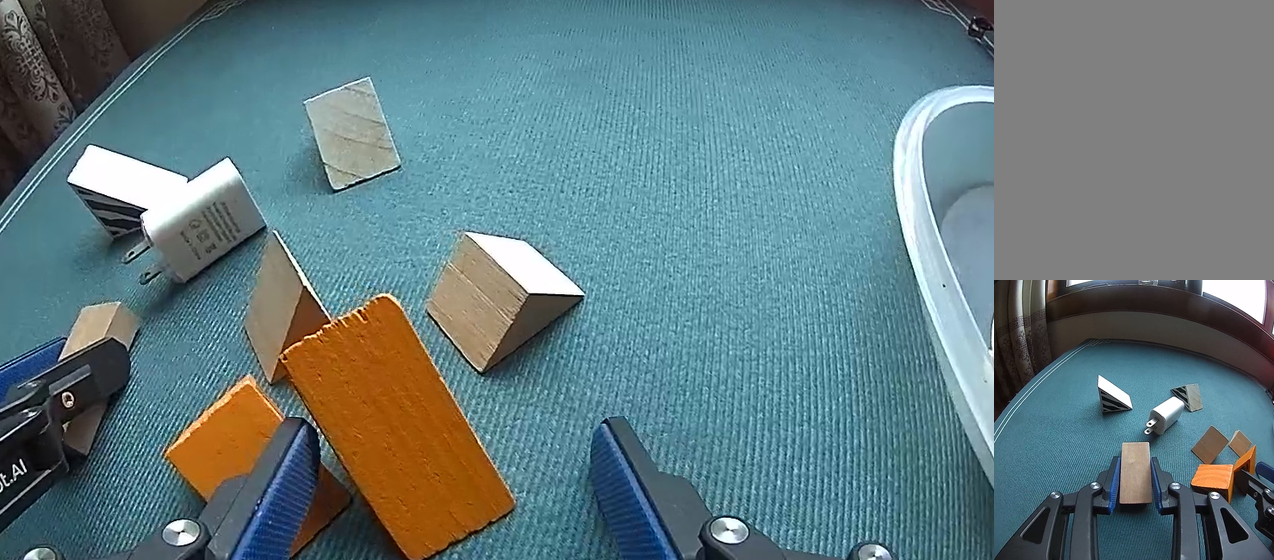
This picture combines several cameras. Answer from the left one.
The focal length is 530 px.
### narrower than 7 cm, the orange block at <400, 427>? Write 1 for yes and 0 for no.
1

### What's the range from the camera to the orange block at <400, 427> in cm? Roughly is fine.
~11 cm

